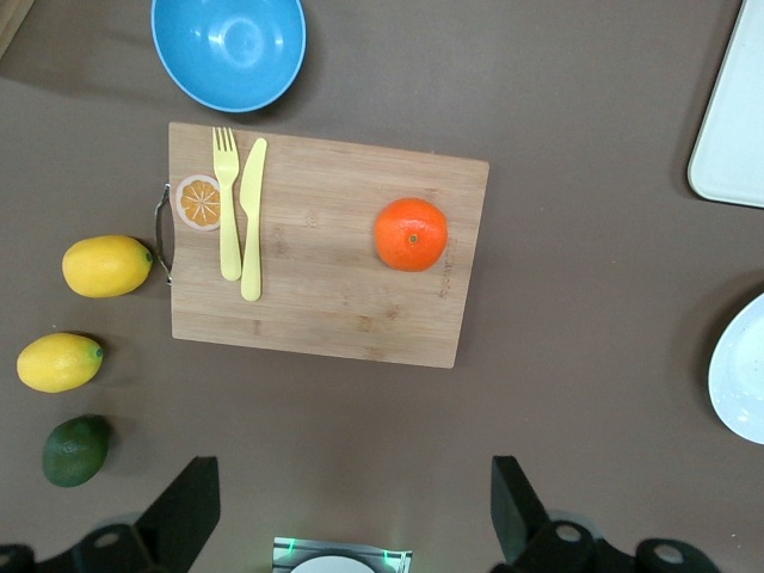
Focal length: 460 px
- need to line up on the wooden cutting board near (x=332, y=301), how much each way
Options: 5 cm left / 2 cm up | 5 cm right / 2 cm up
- 5 cm left / 2 cm up
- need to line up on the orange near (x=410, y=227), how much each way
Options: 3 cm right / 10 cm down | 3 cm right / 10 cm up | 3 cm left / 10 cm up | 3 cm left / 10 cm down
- 3 cm right / 10 cm up
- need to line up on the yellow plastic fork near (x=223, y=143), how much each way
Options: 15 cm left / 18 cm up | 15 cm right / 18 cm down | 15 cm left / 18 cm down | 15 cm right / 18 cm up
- 15 cm left / 18 cm up
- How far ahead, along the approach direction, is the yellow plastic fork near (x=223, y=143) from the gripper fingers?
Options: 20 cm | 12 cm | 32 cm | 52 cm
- 32 cm
